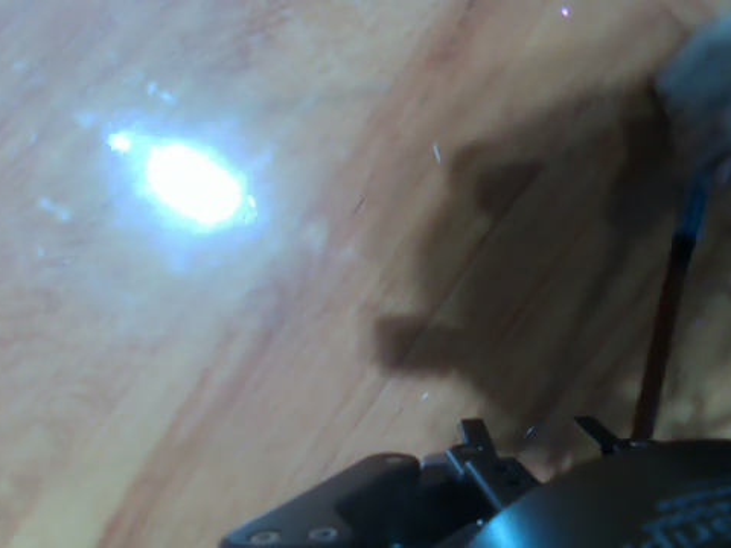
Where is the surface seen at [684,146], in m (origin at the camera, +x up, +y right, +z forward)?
(0.061, 0.154, 0.325)

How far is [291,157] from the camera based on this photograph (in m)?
0.324

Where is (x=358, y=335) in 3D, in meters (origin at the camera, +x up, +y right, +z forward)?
(-0.030, -0.003, 0.338)

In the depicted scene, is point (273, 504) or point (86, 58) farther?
point (273, 504)

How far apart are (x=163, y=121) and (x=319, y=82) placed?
72mm

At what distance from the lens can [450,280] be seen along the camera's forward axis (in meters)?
0.338

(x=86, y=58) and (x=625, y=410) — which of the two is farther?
(x=625, y=410)

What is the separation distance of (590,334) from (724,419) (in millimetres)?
91

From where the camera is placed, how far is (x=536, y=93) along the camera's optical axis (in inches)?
12.93

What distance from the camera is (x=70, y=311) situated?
32.6 cm

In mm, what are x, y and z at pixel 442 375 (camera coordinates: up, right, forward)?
(-51, 39, 344)

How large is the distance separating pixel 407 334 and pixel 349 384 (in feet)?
0.124

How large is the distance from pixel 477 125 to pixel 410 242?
6.5 centimetres

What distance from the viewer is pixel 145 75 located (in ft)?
1.034

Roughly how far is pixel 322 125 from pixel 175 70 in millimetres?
68

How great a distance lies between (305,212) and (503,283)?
0.104 m

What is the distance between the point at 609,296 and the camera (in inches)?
13.58

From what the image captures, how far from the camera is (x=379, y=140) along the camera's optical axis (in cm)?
32.6

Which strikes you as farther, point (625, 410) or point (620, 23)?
point (625, 410)

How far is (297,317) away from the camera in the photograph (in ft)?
1.097

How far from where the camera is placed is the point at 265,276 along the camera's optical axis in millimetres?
331
